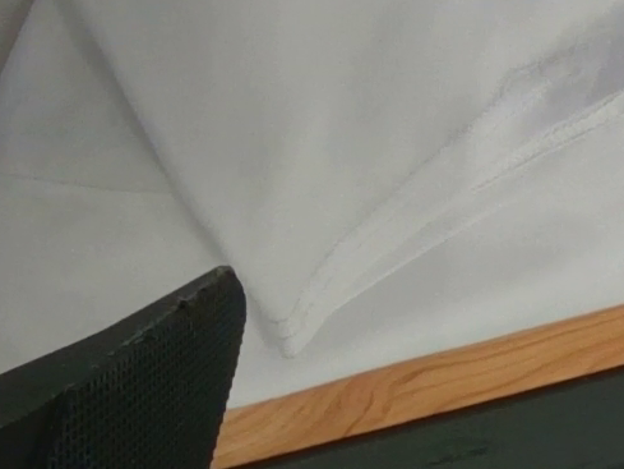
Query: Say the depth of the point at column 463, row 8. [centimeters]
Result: Roughly 25.0 cm from the viewpoint.
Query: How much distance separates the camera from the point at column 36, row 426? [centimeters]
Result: That's 8.8 cm.
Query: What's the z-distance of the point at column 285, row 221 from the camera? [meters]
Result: 0.251 m, roughly.
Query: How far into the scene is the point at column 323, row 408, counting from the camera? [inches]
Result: Approximately 11.0 in.
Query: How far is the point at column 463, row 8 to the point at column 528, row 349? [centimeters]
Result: About 13.6 cm apart.
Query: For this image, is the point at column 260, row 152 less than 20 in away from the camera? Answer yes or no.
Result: Yes
